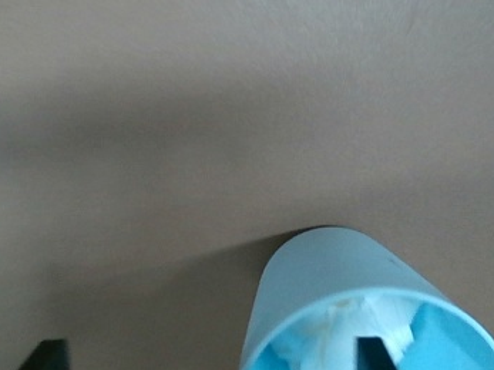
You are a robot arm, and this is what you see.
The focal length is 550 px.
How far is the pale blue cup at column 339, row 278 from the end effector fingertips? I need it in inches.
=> 1.7 inches
